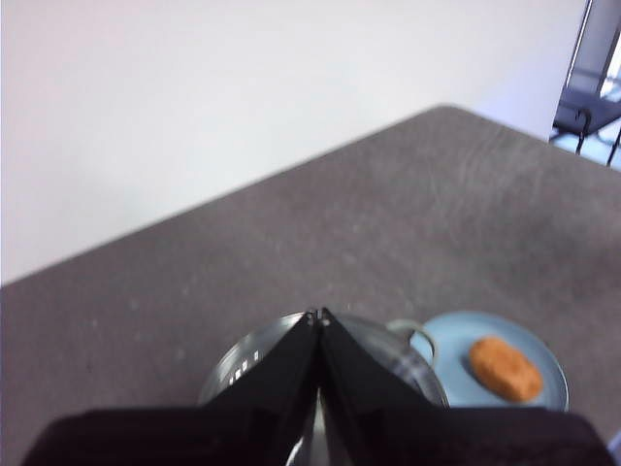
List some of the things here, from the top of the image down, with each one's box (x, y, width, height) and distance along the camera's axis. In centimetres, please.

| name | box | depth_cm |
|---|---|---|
| light blue plate | [410, 311, 159, 100] | 64.5 |
| silver metal pot | [199, 313, 249, 152] | 49.3 |
| orange food item | [469, 337, 74, 65] | 54.9 |

